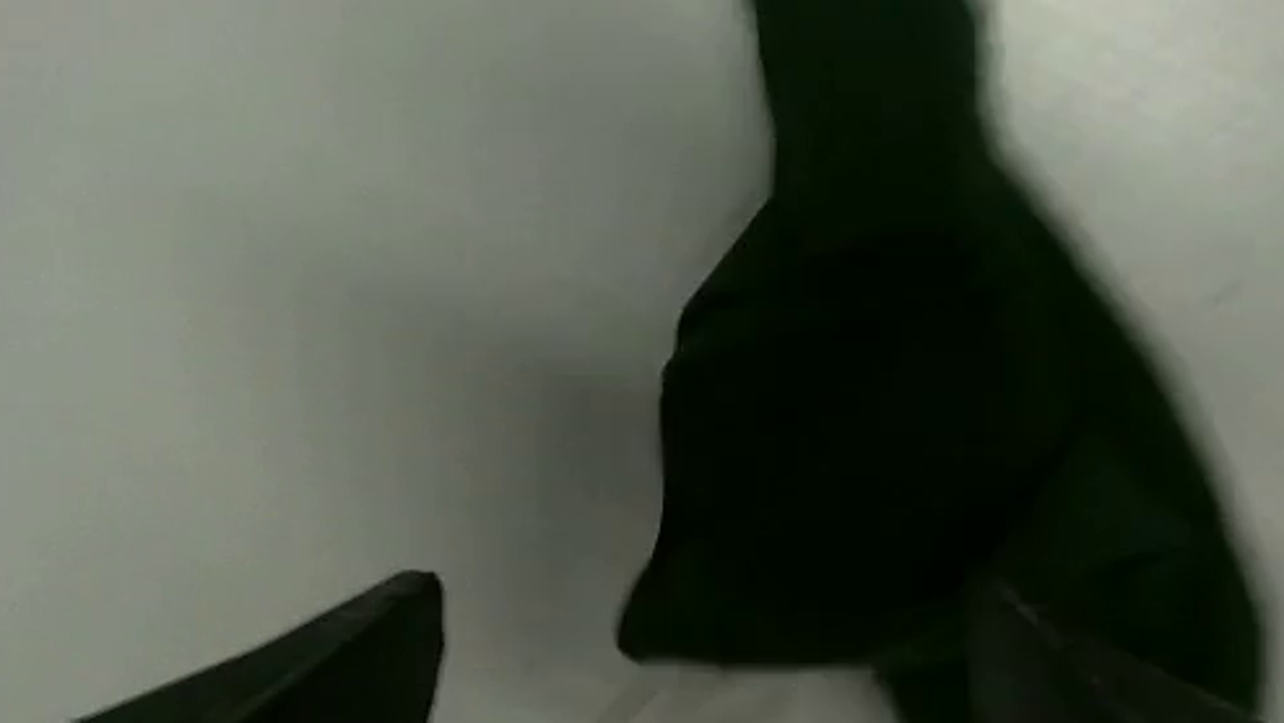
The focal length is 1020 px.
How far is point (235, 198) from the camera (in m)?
0.222
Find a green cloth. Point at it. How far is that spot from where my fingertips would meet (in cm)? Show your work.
Where the fingertips would meet: at (700, 600), depth ~ 14.9 cm
Green cloth: at (916, 417), depth ~ 21.4 cm
Ahead = object depth - fingertip depth = 21.4 - 14.9 = 6.5 cm
Right of the fingertips ~ 4.3 cm
Down from the fingertips ~ -3.1 cm
Straight-line distance = sqrt(ahead**2 + right**2 + down**2) = sqrt(6.5**2 + 4.3**2 + (-3.1)**2) = 8.4 cm
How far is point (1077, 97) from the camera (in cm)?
19.7
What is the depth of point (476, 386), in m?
0.231
